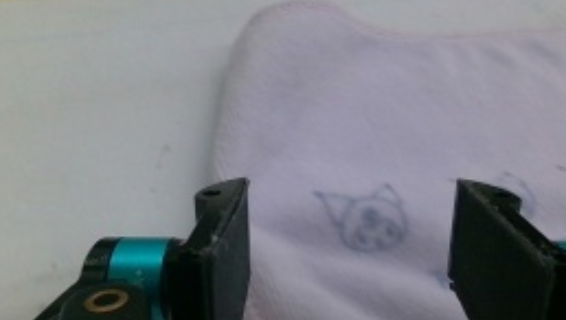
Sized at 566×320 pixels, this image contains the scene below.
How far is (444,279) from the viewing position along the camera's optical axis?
15.0 centimetres

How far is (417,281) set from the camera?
0.484ft

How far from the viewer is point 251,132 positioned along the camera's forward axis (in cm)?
17.6

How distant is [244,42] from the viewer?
8.21 inches

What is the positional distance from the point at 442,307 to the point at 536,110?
0.12 meters

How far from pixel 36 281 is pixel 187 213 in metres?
0.04

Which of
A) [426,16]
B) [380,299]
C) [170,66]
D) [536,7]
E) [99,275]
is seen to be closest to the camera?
[99,275]

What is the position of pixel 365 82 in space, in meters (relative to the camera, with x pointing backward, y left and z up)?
(-0.206, -0.035, 0.033)

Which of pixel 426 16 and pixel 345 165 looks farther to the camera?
pixel 426 16

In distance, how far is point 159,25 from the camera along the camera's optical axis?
0.21 metres

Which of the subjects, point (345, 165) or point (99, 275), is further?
point (345, 165)

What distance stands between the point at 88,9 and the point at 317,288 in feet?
0.49

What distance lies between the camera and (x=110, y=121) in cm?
16.9

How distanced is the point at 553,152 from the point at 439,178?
6.1 centimetres

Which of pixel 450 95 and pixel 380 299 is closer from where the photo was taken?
pixel 380 299

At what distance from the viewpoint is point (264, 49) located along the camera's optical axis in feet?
0.68

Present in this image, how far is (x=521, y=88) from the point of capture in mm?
222

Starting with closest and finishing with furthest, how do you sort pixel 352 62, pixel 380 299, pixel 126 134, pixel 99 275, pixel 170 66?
pixel 99 275
pixel 380 299
pixel 126 134
pixel 170 66
pixel 352 62

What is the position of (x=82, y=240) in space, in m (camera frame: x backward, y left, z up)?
(-0.139, 0.058, -0.023)

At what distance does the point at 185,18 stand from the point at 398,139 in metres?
0.10

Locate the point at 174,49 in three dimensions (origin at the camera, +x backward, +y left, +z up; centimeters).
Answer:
(-19.8, 4.4, 4.4)

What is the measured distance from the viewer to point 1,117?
0.16 metres

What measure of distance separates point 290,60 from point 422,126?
0.06 metres
